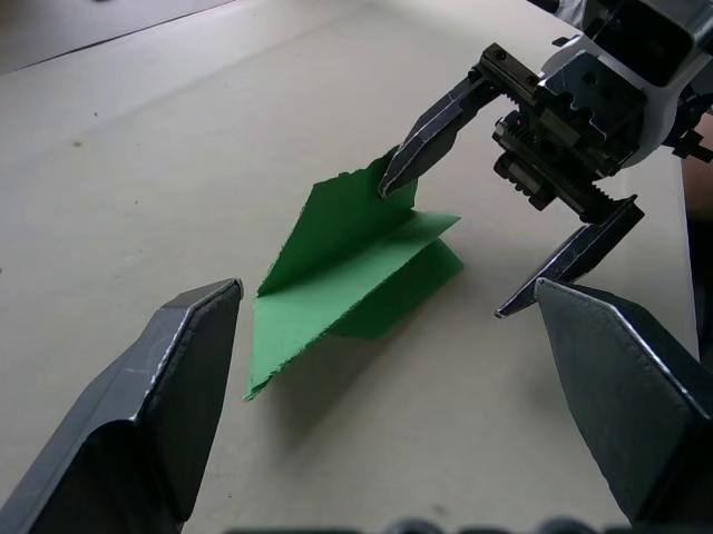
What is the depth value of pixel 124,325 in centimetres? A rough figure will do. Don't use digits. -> sixteen centimetres
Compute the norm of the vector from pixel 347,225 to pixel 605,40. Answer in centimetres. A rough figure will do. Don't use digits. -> twelve centimetres
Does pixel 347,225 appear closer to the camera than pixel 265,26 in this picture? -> yes
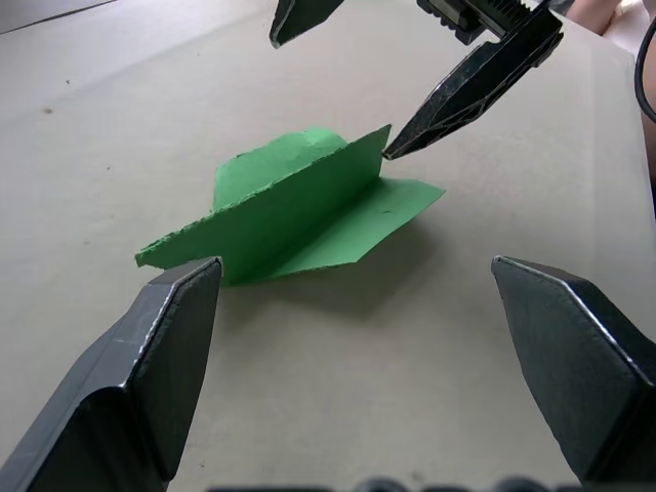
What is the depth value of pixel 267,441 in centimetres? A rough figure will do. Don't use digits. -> thirteen centimetres
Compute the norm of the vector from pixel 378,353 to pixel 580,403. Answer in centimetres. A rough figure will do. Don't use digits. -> ten centimetres
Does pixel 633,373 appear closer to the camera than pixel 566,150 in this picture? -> yes
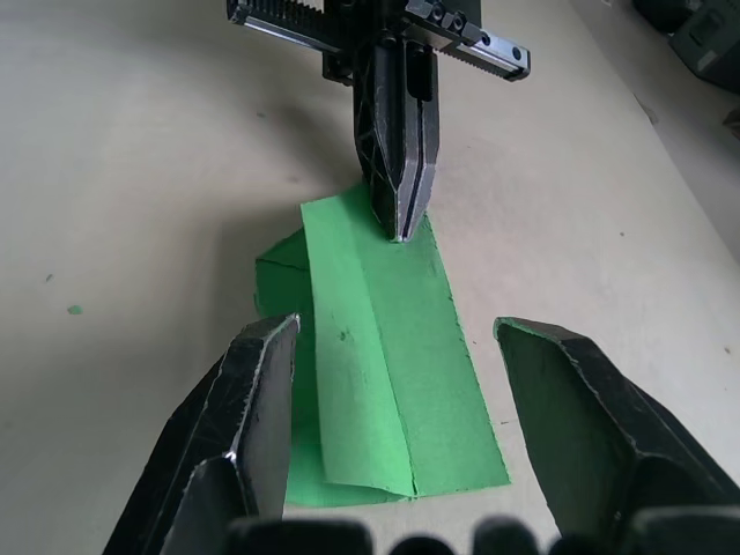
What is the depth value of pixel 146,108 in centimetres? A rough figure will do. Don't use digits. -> sixteen centimetres
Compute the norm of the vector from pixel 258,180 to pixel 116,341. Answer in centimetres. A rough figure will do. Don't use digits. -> seven centimetres
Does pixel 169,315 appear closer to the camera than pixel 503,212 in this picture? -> yes
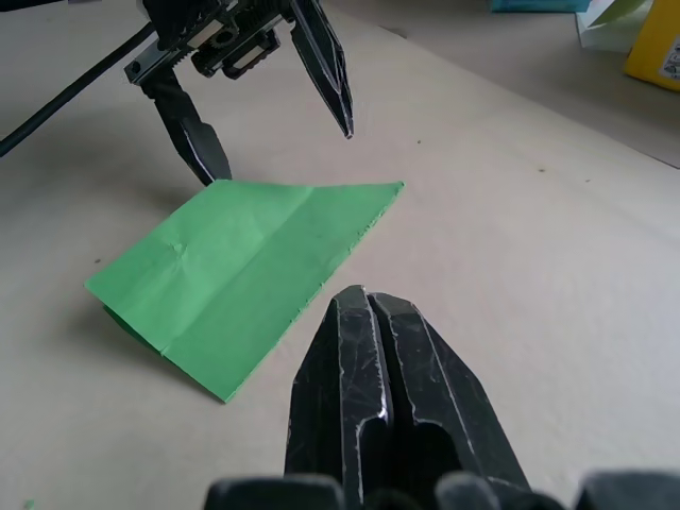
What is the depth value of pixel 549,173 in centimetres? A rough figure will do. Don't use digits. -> twenty-two centimetres
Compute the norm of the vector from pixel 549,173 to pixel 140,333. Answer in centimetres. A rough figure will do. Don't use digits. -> twenty-one centimetres
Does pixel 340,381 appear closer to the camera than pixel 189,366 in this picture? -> yes
